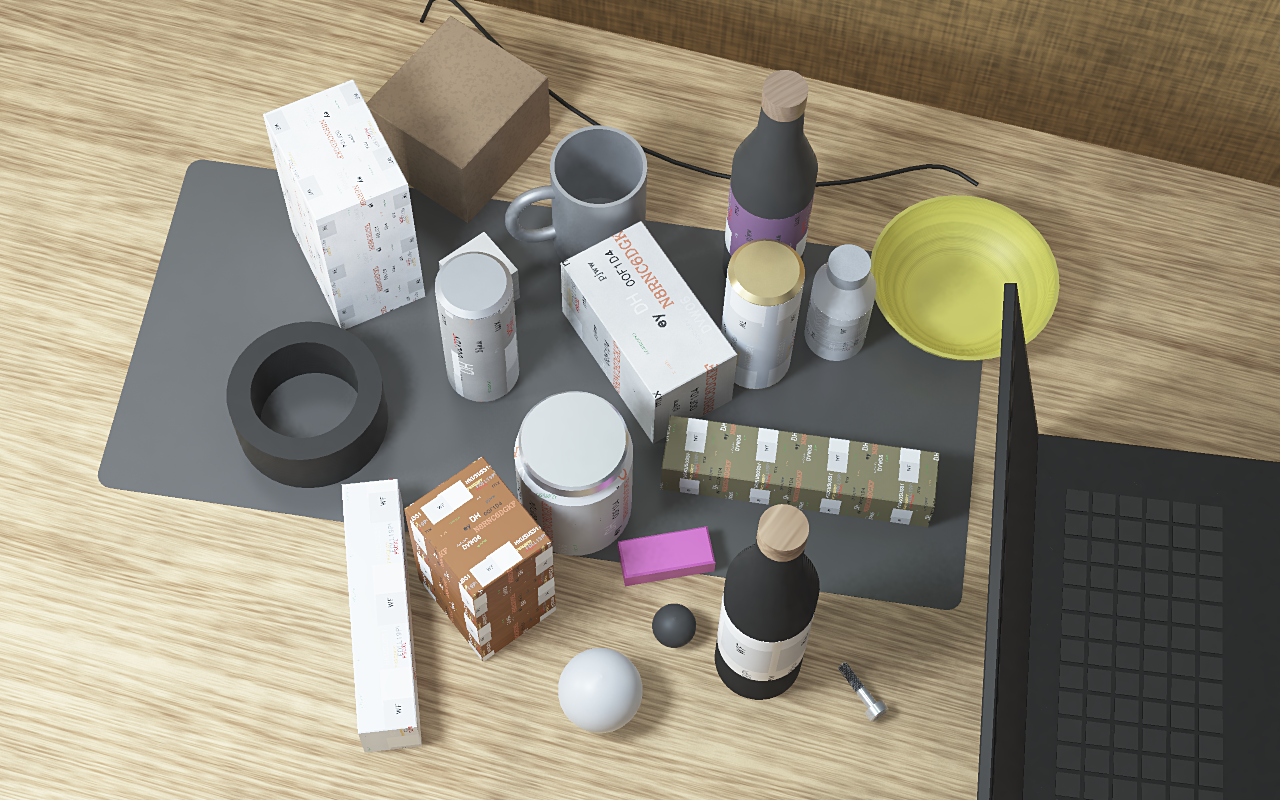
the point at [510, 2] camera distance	2.03 m.
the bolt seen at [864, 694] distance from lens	1.42 m.
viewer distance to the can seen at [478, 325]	1.42 m.
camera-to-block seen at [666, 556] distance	1.46 m.
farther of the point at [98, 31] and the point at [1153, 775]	The point at [98, 31].
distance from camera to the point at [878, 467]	1.47 m.
